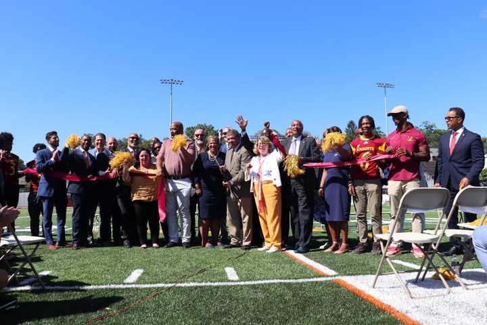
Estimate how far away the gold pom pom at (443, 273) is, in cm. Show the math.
Edge pixels: (432, 275), (455, 277)
Actual span ≈ 28.5 cm
Span in the image = √((455 - 432)² + (277 - 275)²) = 23 px
Focal length ≈ 360 px
Depth = focal length × actual span / span in the image = 360 × 28.5 / 23 = 446.1 cm
